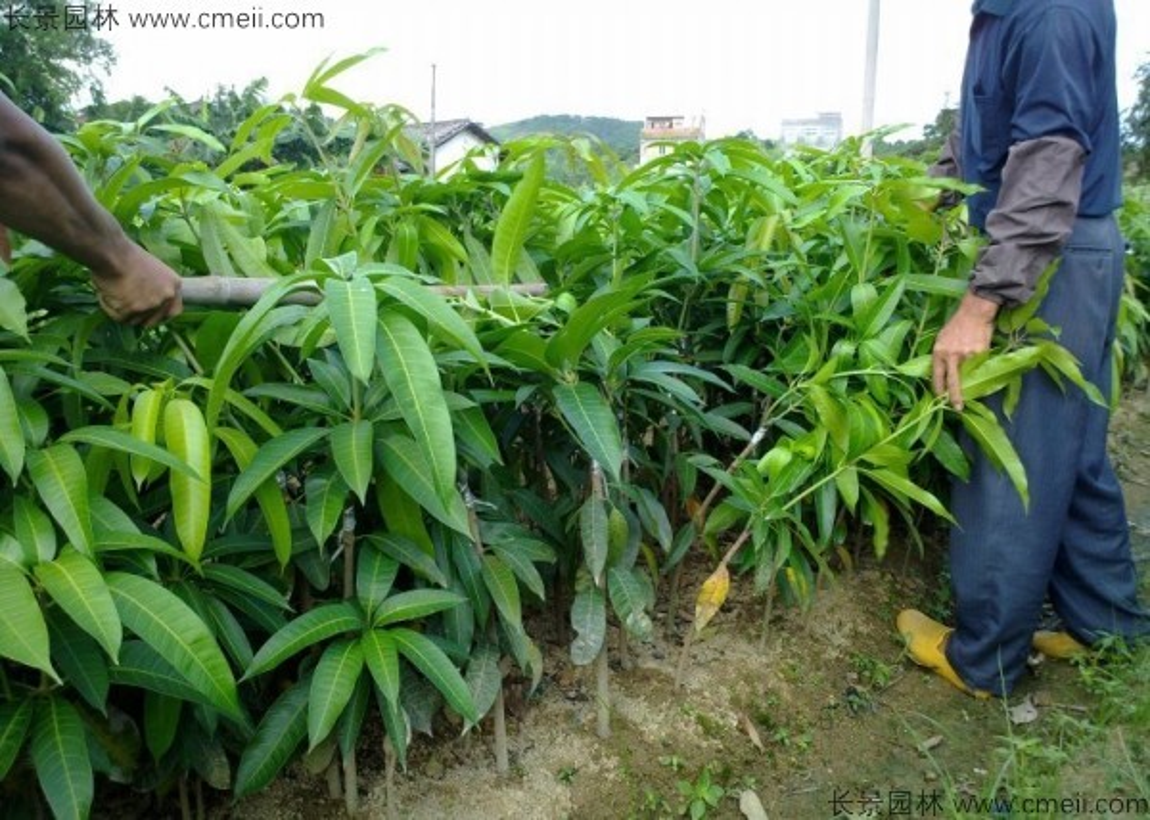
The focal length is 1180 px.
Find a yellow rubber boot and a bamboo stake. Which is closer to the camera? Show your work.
Yellow rubber boot: pixel (932, 648), depth ≈ 202.0 cm
Bamboo stake: pixel (257, 288), depth ≈ 139.3 cm
Comparison: 139.3 < 202.0
Answer: bamboo stake
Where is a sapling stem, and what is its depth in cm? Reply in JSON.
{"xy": [347, 596], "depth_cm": 142.1}
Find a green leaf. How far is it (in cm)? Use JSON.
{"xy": [418, 397], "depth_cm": 121.8}
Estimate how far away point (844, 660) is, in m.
1.983
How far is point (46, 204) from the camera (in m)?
1.263
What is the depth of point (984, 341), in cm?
176.2
